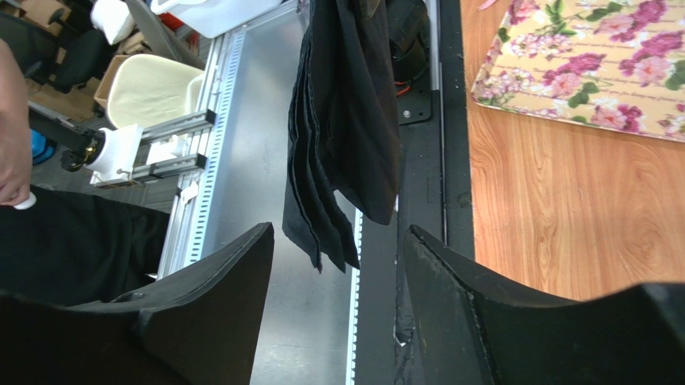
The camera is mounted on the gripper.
1. Camera-to-pixel (57, 132) range?
About 767 millimeters from the camera.
2. Camera-to-pixel (203, 95) range?
About 852 millimeters from the camera.
3. Camera-to-pixel (94, 20) range?
About 2970 millimeters from the camera.
4. Camera-to-pixel (427, 130) range?
About 510 millimeters from the camera.
5. Camera-to-pixel (264, 140) range?
About 686 millimeters from the camera.
6. Camera-to-pixel (358, 235) range?
About 509 millimeters from the camera.
7. How far does pixel (242, 58) lie from the point of view of this shot?
Approximately 820 millimeters.
